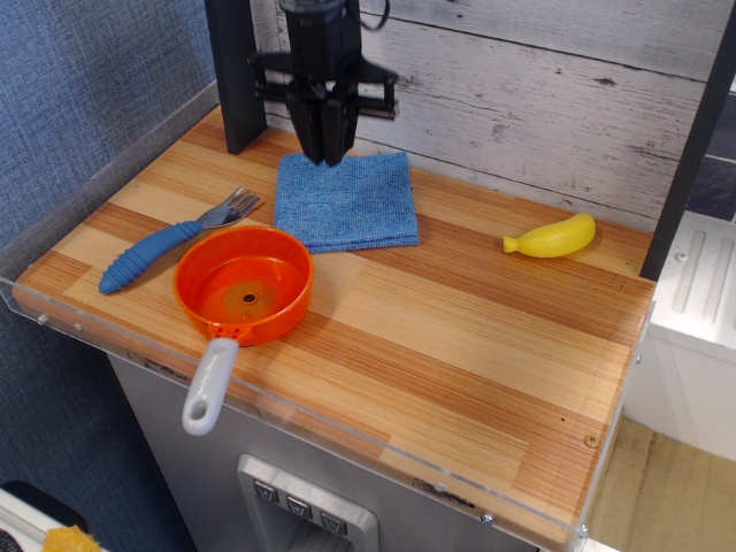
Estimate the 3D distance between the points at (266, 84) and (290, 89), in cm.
2.4
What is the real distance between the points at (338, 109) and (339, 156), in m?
0.038
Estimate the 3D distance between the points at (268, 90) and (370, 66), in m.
0.074
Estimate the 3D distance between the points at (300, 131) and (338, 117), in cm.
3.4
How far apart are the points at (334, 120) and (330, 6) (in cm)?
7.3
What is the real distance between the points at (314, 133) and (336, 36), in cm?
7.4
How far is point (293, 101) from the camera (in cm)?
45.5
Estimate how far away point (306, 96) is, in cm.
45.6
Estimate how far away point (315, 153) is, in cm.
48.7
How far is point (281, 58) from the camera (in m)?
0.458
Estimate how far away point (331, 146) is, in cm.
46.9
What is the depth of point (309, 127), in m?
0.469
